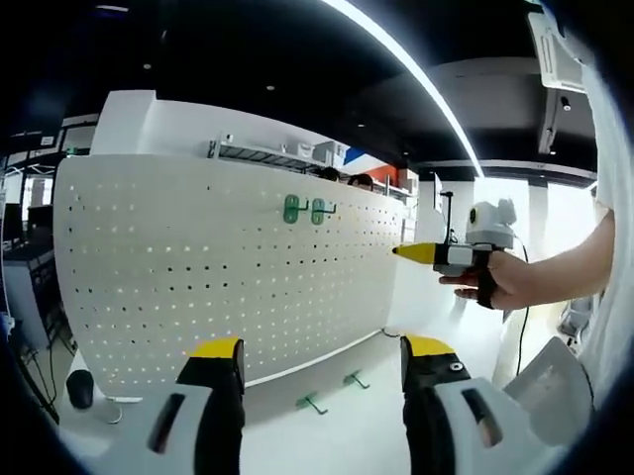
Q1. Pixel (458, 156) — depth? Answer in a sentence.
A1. The depth of pixel (458, 156) is 3.84 m.

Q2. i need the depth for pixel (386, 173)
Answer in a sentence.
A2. From where the picture was taken, pixel (386, 173) is about 4.51 m away.

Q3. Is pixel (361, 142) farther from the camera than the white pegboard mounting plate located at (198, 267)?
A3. Yes

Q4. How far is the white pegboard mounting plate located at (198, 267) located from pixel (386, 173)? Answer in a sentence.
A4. Measured in 3D, the distance from the white pegboard mounting plate located at (198, 267) to pixel (386, 173) is 4.87 m.

